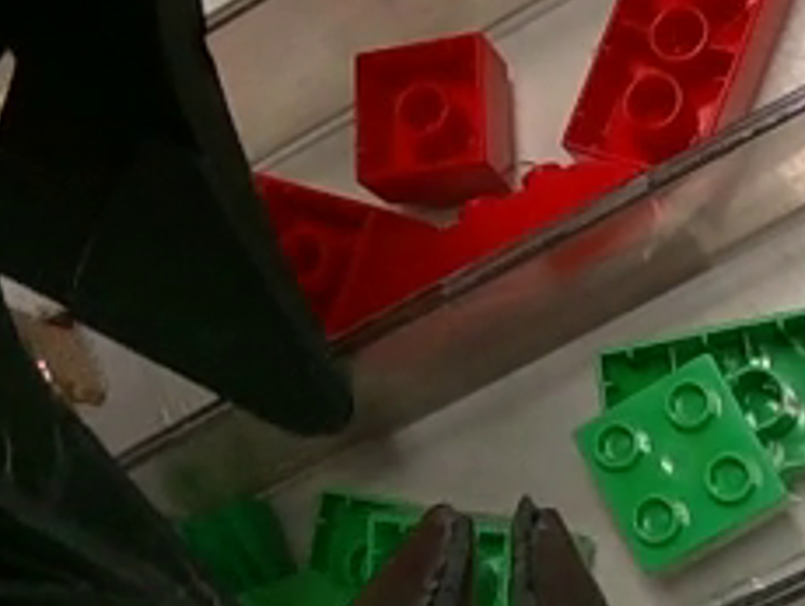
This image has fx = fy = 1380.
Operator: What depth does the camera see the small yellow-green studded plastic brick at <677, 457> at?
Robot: About 0.261 m
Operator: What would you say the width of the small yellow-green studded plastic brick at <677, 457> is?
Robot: About 0.030 m
